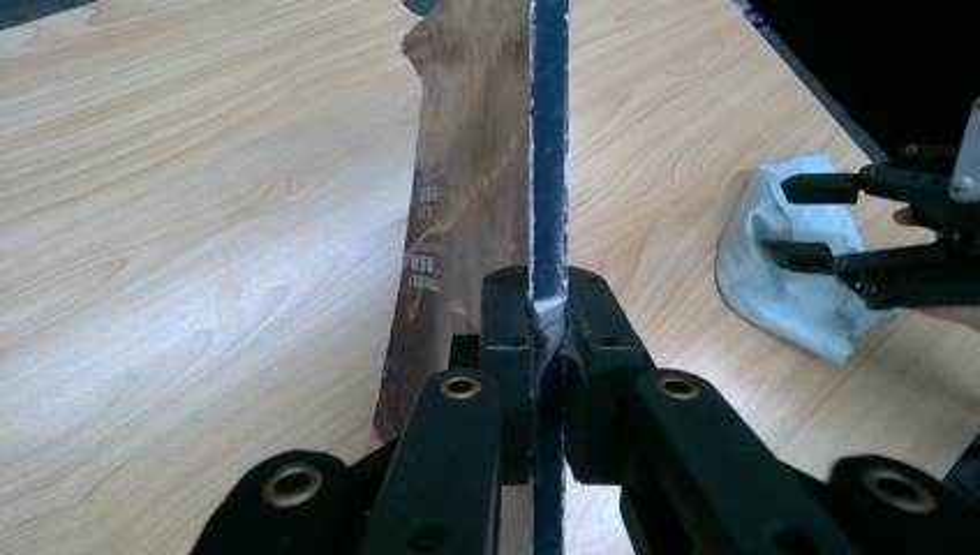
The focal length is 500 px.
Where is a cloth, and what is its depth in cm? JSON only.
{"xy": [800, 306], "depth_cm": 35.3}
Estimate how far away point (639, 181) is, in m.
0.377
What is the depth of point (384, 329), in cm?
30.8
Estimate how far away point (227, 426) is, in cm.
27.6
